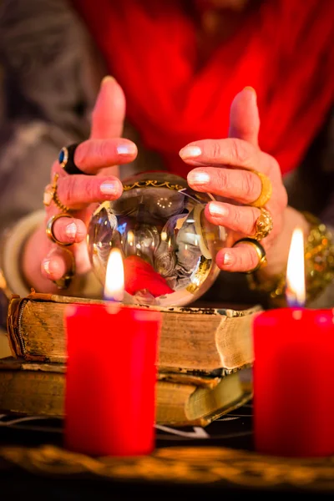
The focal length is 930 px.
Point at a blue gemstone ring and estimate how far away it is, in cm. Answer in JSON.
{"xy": [68, 159], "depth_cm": 71.8}
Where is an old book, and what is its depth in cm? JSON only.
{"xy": [175, 341], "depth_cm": 57.5}
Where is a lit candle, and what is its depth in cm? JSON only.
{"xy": [111, 374], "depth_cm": 49.9}
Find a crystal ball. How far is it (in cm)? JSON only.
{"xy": [158, 240], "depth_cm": 60.2}
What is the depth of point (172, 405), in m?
0.561
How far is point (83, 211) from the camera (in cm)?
72.6
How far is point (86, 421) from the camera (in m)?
0.501
